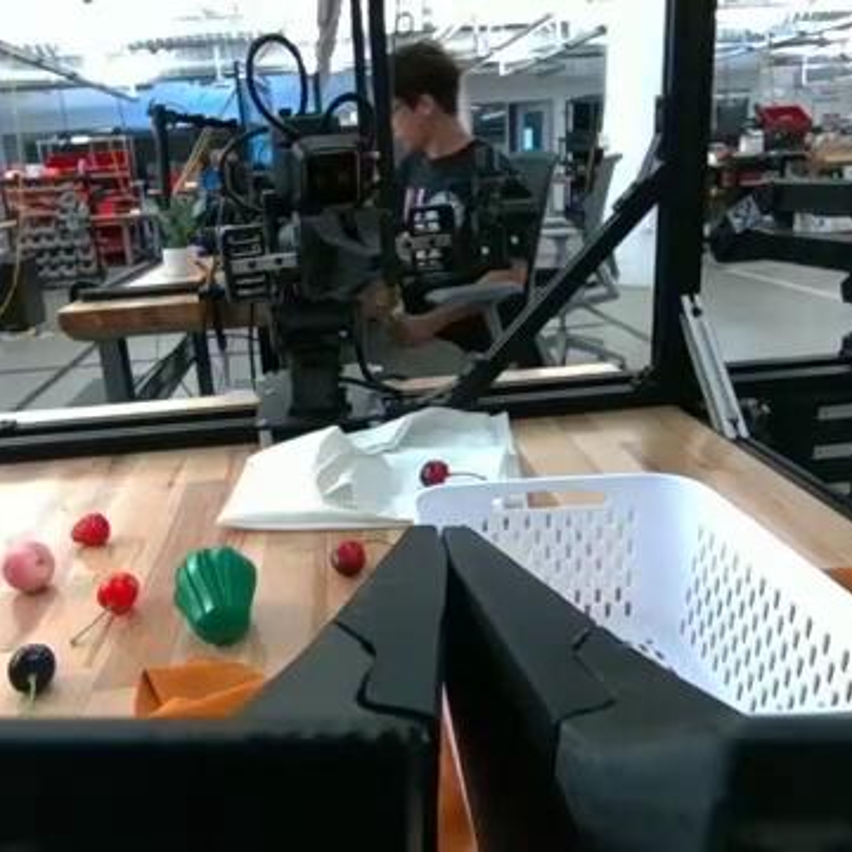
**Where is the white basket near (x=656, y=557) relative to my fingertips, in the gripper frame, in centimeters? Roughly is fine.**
right: 13 centimeters, then down: 14 centimeters, then forward: 26 centimeters

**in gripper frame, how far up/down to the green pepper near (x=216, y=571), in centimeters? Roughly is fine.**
down: 17 centimeters

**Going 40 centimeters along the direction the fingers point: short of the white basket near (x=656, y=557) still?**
no

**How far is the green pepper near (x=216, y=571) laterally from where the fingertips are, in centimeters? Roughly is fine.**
left: 10 centimeters

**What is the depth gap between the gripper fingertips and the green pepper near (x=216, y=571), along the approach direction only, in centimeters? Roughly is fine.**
29 centimeters

